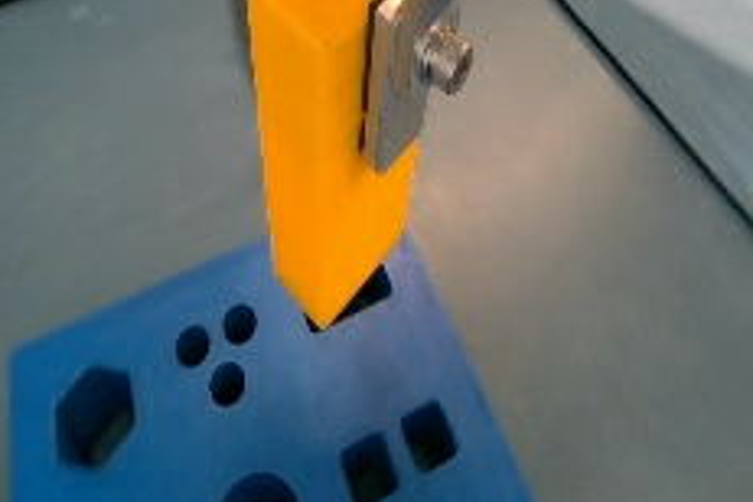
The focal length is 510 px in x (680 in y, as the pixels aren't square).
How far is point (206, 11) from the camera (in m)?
0.485
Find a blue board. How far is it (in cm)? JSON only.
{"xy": [145, 431], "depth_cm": 25.5}
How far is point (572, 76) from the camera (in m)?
0.432
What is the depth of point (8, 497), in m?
0.288
